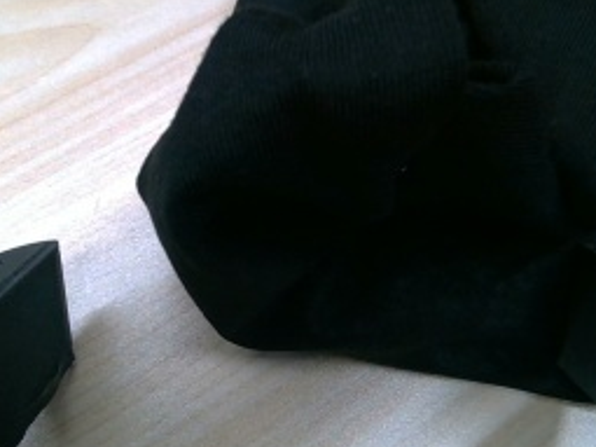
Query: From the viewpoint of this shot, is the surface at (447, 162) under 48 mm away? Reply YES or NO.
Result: NO
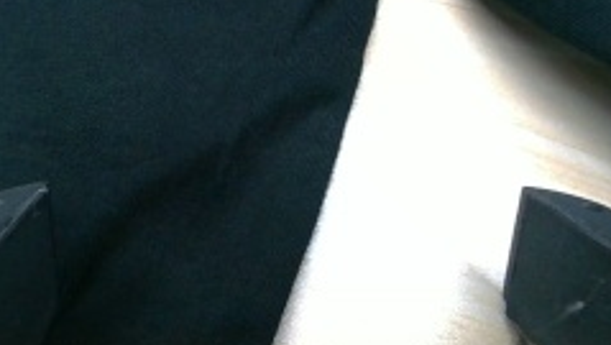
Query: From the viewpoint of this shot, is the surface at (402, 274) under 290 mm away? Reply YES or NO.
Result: YES
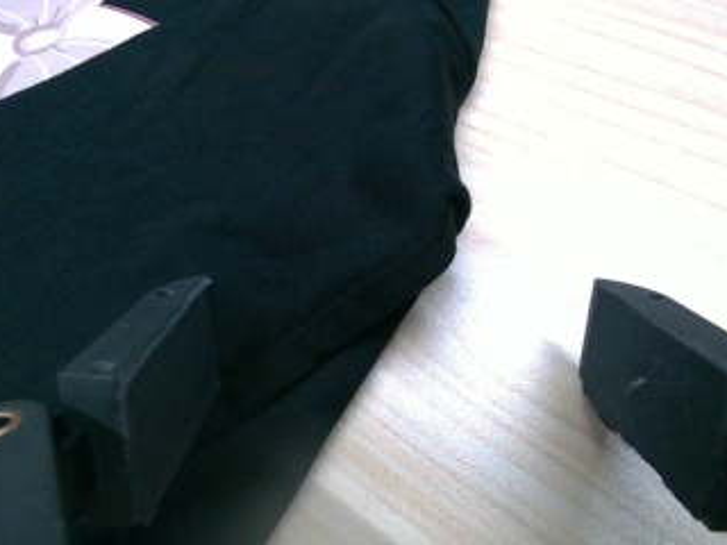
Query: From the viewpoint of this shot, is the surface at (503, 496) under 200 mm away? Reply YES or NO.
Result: YES
